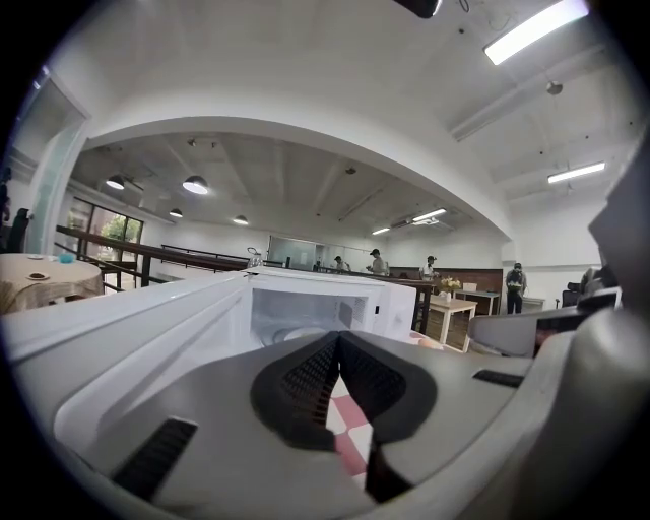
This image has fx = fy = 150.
the spot at (460, 268) camera depth: 3.8m
the spot at (293, 311) z distance from camera: 0.6m
Distance (the spot at (320, 127), the spot at (293, 311)): 1.5m
front-most of the spot at (320, 127), the spot at (262, 172): The spot at (320, 127)
the spot at (314, 122) depth estimate: 1.1m
foreground pick, the spot at (324, 158) vs the spot at (221, 221): The spot at (324, 158)
